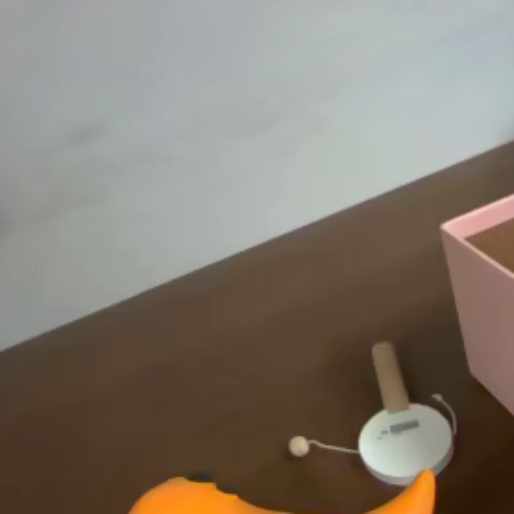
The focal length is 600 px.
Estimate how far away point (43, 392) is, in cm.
52.4
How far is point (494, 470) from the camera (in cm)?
29.8
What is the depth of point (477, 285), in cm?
29.0
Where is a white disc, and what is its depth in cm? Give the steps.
Location: (407, 437)
Edges: (363, 458), (456, 427)
Size in pixels = sqrt((456 - 363)^2 + (458 - 427)^2) = 98 px
Physical size ≈ 5.2 cm
Distance from the camera = focal length * physical size / size in pixels = 600 * 5.2 / 98 = 31.8 cm
